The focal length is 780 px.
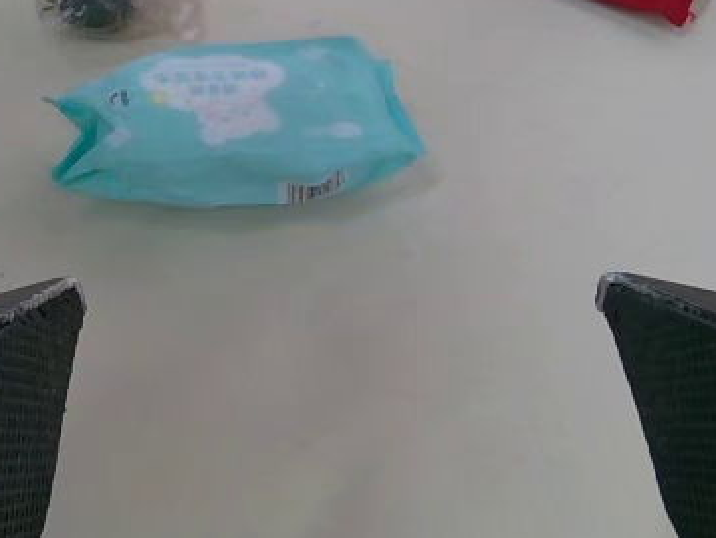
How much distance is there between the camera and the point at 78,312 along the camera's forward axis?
0.097 meters

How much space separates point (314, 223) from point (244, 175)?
23 mm

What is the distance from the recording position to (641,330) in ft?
0.318

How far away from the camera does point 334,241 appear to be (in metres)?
0.209

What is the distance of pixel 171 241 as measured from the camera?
0.660 feet

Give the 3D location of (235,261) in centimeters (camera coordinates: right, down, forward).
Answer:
(-3.2, -0.2, 20.0)

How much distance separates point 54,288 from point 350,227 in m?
0.129

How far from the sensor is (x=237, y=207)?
213mm

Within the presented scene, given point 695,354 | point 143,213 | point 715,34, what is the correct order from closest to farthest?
point 695,354
point 143,213
point 715,34

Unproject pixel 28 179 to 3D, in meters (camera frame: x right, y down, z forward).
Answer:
(-0.092, -0.025, 0.208)

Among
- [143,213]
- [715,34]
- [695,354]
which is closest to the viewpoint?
[695,354]

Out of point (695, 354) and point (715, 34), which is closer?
point (695, 354)

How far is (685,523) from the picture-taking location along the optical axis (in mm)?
87

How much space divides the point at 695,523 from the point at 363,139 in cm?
14.9

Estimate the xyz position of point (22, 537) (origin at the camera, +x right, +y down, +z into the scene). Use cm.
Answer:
(-3.3, 2.7, 7.4)

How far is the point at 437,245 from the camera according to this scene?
21.3 cm

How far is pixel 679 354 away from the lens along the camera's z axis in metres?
0.088

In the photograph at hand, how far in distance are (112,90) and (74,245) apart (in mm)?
42

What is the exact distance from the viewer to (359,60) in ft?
0.746

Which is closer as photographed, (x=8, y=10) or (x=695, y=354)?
(x=695, y=354)
